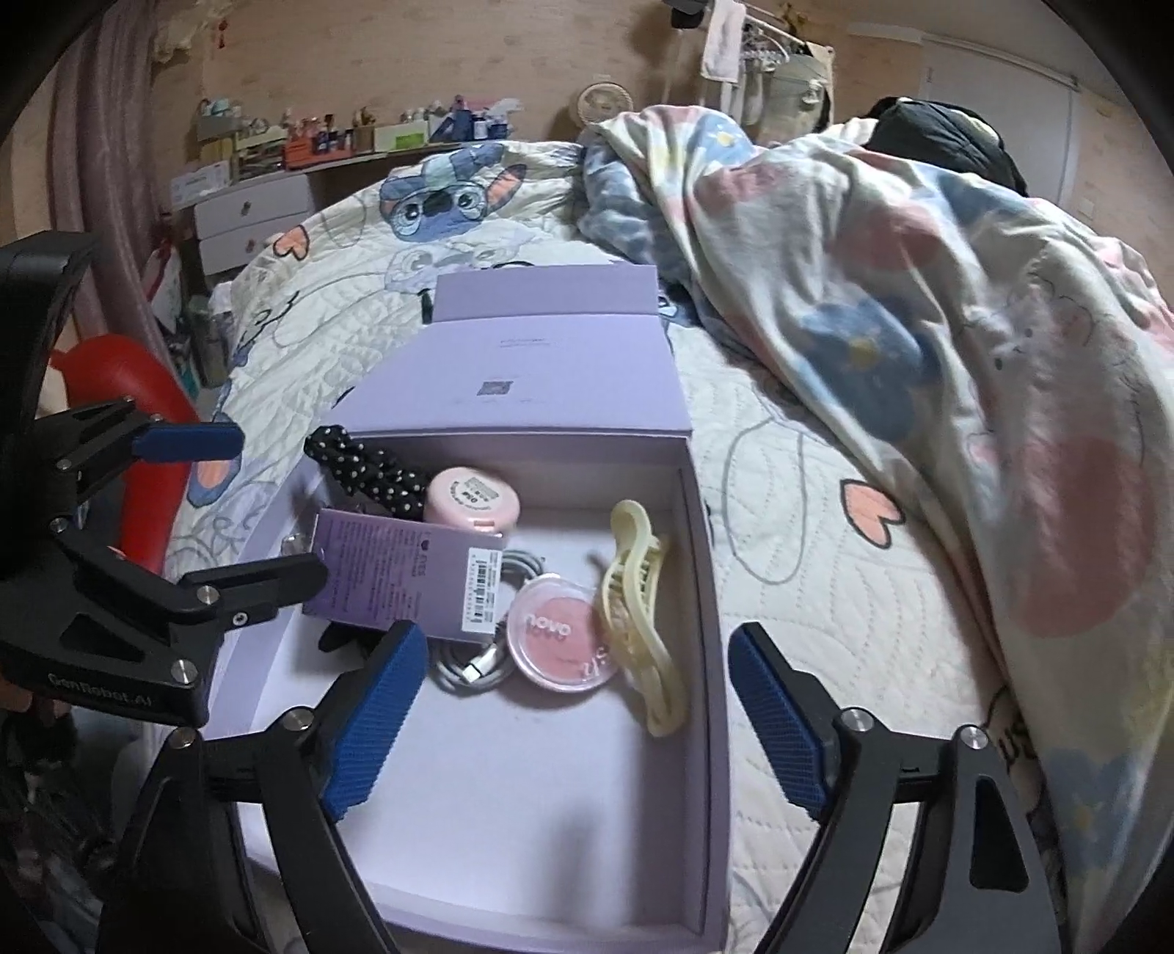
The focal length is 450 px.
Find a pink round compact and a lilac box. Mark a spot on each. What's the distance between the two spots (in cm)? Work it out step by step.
Pink round compact: at (552, 621), depth ~ 19.3 cm
Lilac box: at (523, 816), depth ~ 15.0 cm
Gap across the image ~ 7.6 cm
Depth gap = 19.3 - 15.0 = 4.3 cm
Total distance = sqrt(gap across the image**2 + depth gap**2) = sqrt(7.6**2 + 4.3**2) = 8.7 cm
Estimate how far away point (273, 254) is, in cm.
44.1
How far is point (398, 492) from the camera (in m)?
0.232
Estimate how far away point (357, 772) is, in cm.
6.7
